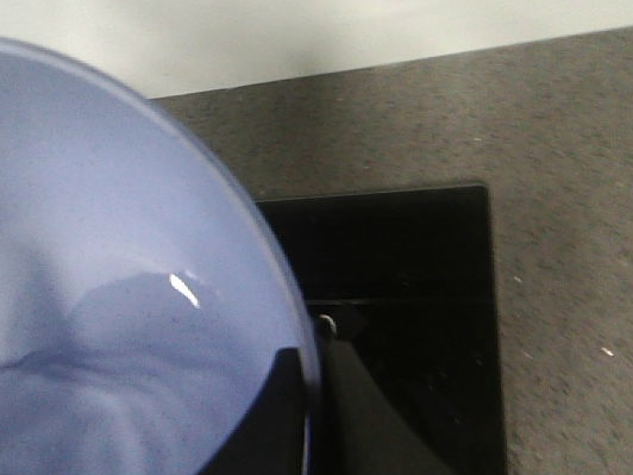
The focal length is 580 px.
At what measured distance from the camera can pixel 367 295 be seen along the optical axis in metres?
0.37

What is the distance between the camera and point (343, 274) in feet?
1.26

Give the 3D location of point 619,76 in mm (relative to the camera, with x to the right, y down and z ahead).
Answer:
(198, -105, 382)

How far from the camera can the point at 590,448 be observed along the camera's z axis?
0.31 metres

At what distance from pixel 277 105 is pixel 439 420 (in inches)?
10.40

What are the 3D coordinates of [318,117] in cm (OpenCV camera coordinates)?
(0.1, -9.2, 44.5)

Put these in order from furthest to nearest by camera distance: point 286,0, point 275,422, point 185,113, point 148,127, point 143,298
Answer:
1. point 185,113
2. point 286,0
3. point 143,298
4. point 148,127
5. point 275,422

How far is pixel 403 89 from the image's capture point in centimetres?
42.9

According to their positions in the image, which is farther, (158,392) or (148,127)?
(158,392)

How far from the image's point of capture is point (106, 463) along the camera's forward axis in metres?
0.15

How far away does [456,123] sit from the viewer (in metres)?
0.41

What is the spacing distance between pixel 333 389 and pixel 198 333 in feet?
0.20

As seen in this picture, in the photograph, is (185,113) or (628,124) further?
(185,113)

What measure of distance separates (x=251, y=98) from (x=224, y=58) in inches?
1.95

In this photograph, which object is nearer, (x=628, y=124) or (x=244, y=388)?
(x=244, y=388)

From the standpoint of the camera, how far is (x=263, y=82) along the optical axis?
1.544ft

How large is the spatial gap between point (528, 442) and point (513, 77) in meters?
0.24

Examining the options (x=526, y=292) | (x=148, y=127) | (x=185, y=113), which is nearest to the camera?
(x=148, y=127)

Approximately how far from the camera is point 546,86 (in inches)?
15.57

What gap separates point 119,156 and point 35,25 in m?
0.32

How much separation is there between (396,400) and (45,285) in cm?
23.4

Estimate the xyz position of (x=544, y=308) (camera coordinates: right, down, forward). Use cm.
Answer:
(13.4, 4.2, 34.5)

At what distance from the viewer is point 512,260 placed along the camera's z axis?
1.184ft
